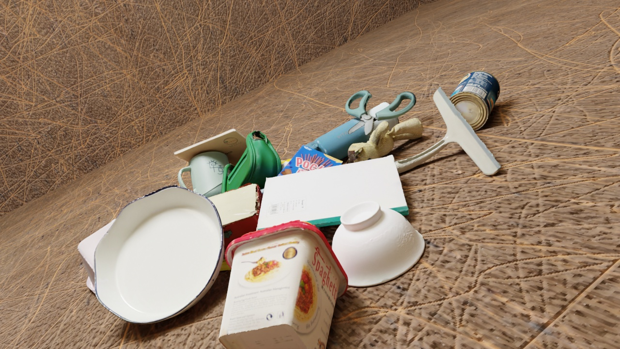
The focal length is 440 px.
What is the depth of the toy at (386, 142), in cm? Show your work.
Opposite edges: (348, 157), (419, 120)
True span parallel to the image plane ≈ 14.8 cm
Span in the image = √((419 - 348)² + (157 - 120)²) = 80 px
Distance from the camera = focal length × true span / span in the image = 440 × 14.8 / 80 = 81.4 cm
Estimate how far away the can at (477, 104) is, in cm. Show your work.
Opposite edges: (492, 75), (464, 118)
True span parallel to the image plane ≈ 9.2 cm
Span in the image = √((492 - 464)² + (118 - 75)²) = 51 px
Distance from the camera = focal length × true span / span in the image = 440 × 9.2 / 51 = 79.4 cm
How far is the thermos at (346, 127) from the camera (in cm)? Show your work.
Opposite edges: (311, 147), (388, 104)
True span parallel to the image plane ≈ 18.4 cm
Span in the image = √((388 - 311)² + (147 - 104)²) = 88 px
Distance from the camera = focal length × true span / span in the image = 440 × 18.4 / 88 = 92.0 cm
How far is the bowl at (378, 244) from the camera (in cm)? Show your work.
Opposite edges: (331, 244), (425, 244)
True span parallel to the image plane ≈ 11.3 cm
Span in the image = 425 - 331 = 94 px
Distance from the camera = focal length × true span / span in the image = 440 × 11.3 / 94 = 52.9 cm
